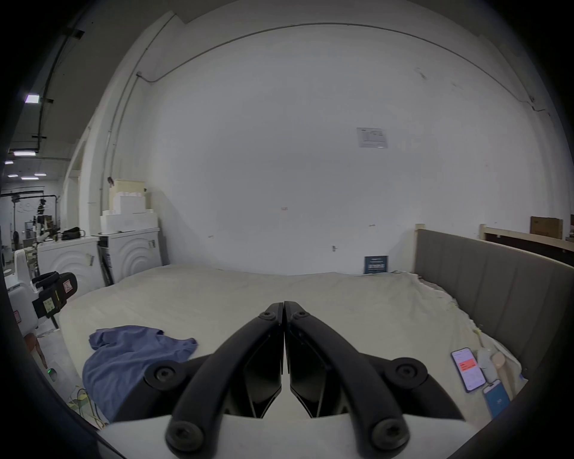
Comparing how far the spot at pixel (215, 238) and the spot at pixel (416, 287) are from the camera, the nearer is the spot at pixel (416, 287).
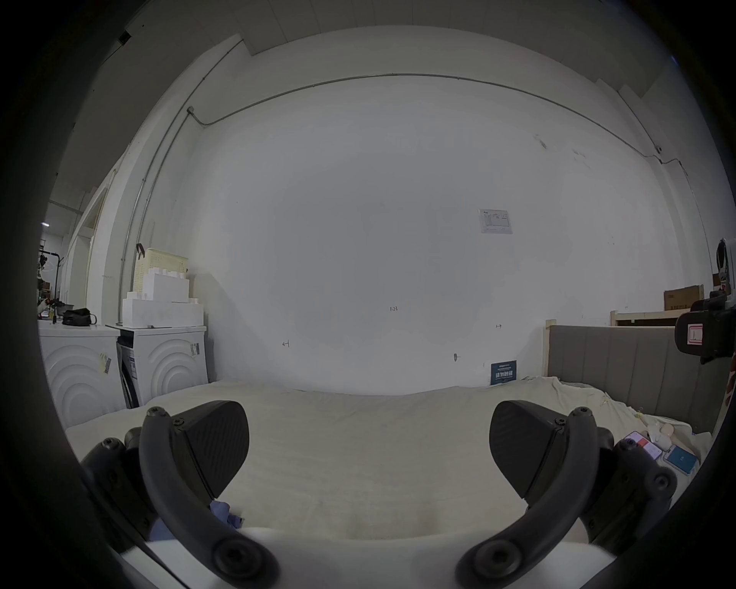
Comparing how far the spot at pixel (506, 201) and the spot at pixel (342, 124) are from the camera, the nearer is the spot at pixel (506, 201).
